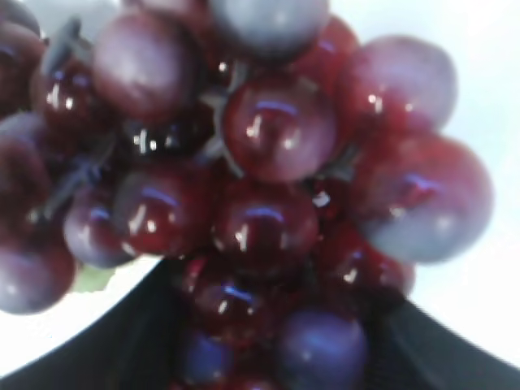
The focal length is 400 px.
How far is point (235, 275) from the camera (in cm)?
9.1
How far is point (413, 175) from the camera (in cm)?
8.1
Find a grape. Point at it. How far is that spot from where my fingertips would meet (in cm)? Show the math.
Where the fingertips would meet: at (257, 263), depth ≈ 12.1 cm
Grape: at (268, 162), depth ≈ 8.3 cm
Forward = object depth - fingertip depth = 8.3 - 12.1 = -3.8 cm
Right of the fingertips ≈ 0.3 cm
Down from the fingertips ≈ -2.9 cm
Distance = sqrt(forward^2 + right^2 + down^2) = sqrt((-3.8)^2 + 0.3^2 + (-2.9)^2) = 4.8 cm
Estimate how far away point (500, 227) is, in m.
0.12
